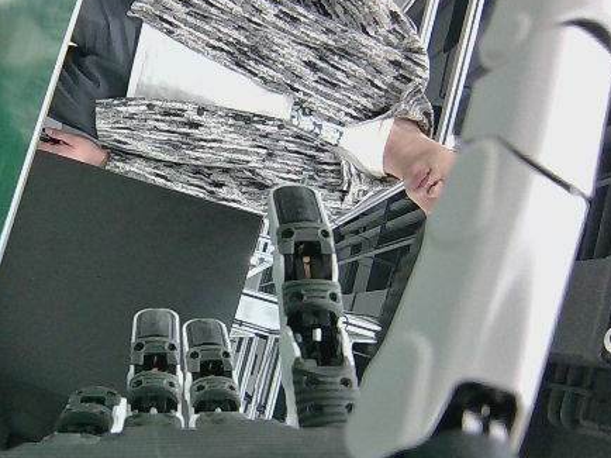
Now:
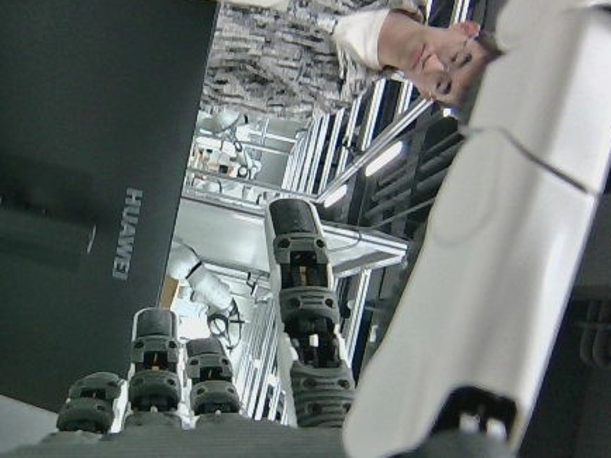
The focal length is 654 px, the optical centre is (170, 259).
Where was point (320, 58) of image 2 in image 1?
[323, 167]
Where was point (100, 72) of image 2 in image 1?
[107, 300]
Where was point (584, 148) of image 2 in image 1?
moved
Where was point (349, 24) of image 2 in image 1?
[355, 135]
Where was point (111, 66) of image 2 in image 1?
[121, 294]
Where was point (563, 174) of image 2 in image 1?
moved
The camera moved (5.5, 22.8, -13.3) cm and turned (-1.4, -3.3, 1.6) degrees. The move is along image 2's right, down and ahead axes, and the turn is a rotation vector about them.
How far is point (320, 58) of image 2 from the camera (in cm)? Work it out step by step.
In image 1: (323, 167)
Lens distortion: small
Corrected for the turn = (323, 167) rotated by (1.4, 3.3, -1.6) degrees = (361, 144)
Disparity in y = 144 - 58 = 86 px
Pixels from centre = 144 - 259 = -115 px
Depth = (focal length * move down - pixels from centre * move ahead) / disparity = (654 * 22.8 - (-115) * (-13.3)) / 86 = (14911.2 - 1529.5) / 86 = 13381.7 / 86 = 155.6 cm
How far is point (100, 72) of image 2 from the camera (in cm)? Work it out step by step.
In image 1: (107, 300)
Lens distortion: small
Corrected for the turn = (107, 300) rotated by (1.4, 3.3, -1.6) degrees = (146, 285)
Disparity in y = 285 - 72 = 213 px
Pixels from centre = 285 - 259 = 26 px
Depth = (focal length * move down - pixels from centre * move ahead) / disparity = (654 * 22.8 - 26 * (-13.3)) / 213 = (14911.2 - (-345.8)) / 213 = 15257 / 213 = 71.6 cm
